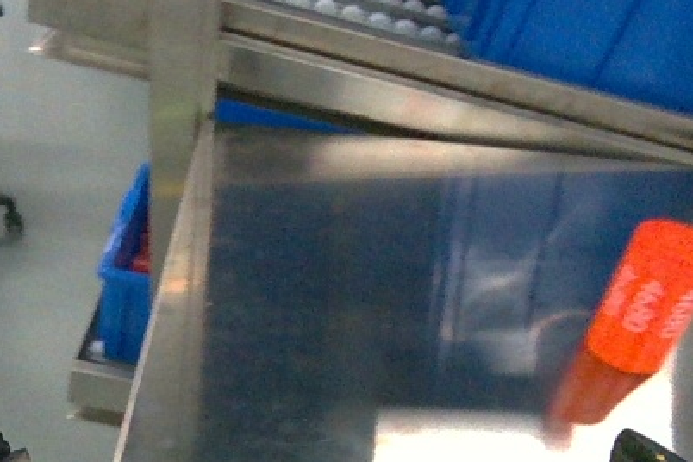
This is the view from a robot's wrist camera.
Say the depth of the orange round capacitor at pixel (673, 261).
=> Approx. 376 millimetres
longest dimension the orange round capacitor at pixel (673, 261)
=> Approx. 92 millimetres
